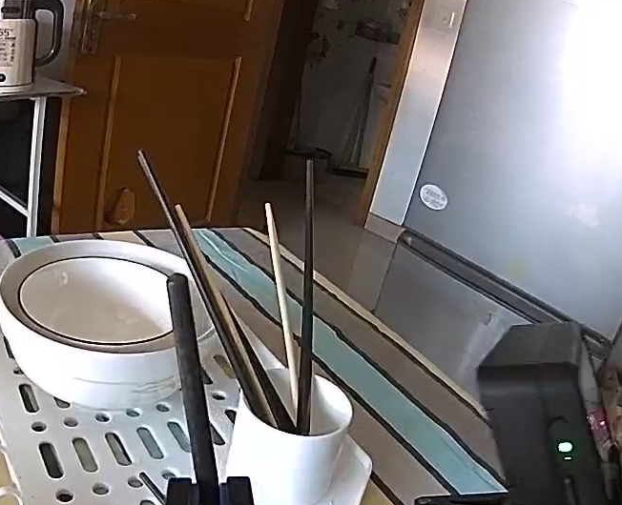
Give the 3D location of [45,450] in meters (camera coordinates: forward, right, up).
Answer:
(0.328, -0.167, -0.123)

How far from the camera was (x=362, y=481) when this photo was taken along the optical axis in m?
0.362

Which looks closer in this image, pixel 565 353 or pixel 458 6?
pixel 565 353

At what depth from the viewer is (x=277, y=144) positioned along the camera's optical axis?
3605 millimetres

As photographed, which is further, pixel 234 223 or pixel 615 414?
pixel 234 223

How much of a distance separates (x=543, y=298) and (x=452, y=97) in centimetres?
41.0

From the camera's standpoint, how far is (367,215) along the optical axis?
3.315 meters

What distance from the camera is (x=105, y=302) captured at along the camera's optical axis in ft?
1.352

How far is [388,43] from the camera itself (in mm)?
3966

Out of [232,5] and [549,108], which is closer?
[549,108]

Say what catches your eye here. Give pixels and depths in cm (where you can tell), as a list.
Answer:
- cup [292, 449]: 31.2 cm
- black chopstick [189, 361]
- fridge [564, 104]: 95.7 cm

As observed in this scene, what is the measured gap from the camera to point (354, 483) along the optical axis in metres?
0.361

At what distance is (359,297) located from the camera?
243.0 centimetres

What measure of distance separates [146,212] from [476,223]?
3.764 feet

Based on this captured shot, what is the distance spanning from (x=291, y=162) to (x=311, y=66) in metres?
0.658

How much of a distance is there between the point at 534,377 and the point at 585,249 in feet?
3.070

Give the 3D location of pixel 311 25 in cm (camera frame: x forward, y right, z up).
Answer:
(348.2, 4.4, 142.3)

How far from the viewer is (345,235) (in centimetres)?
310.1
